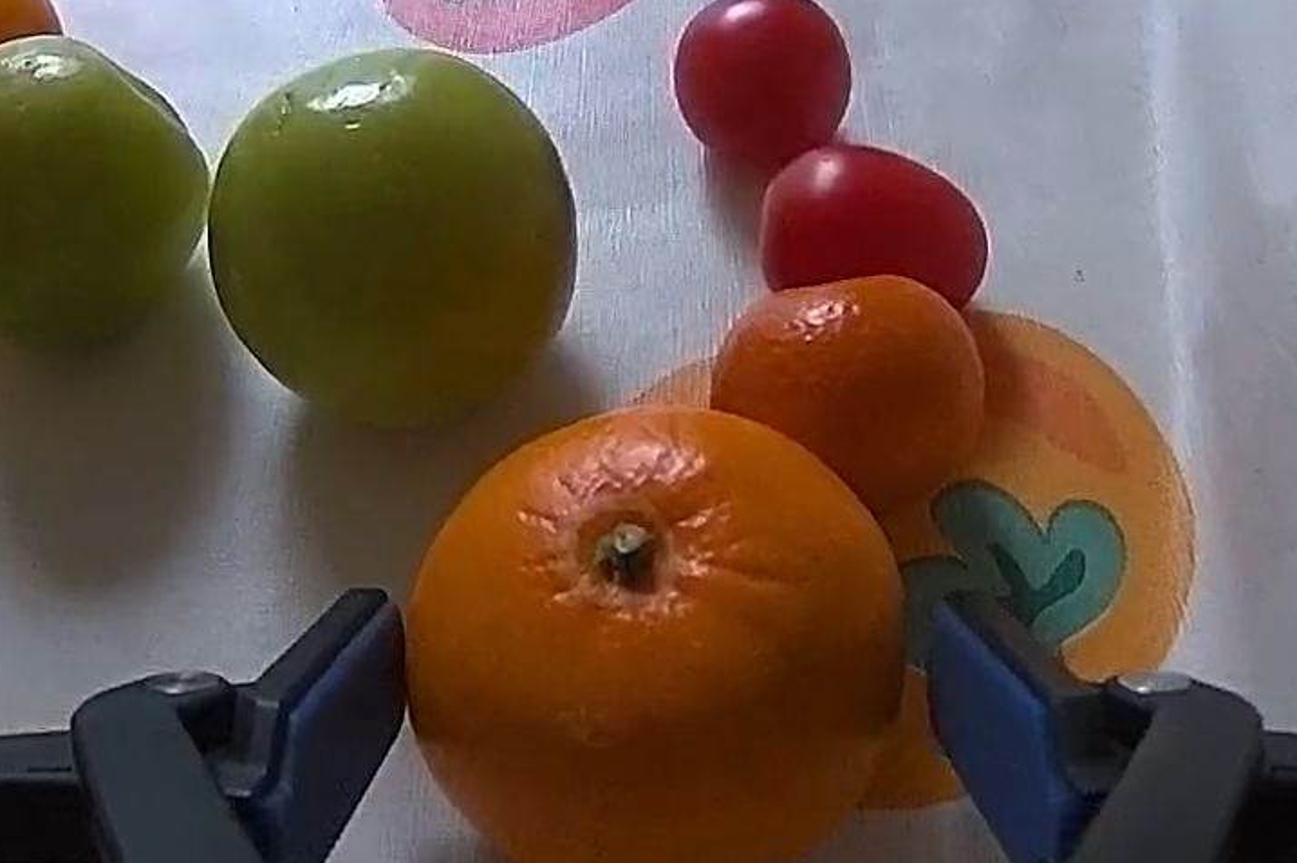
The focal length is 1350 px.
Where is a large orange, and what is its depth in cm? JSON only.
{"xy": [653, 620], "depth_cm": 11.8}
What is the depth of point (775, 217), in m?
0.204
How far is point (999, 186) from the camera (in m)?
0.230
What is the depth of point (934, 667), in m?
0.119
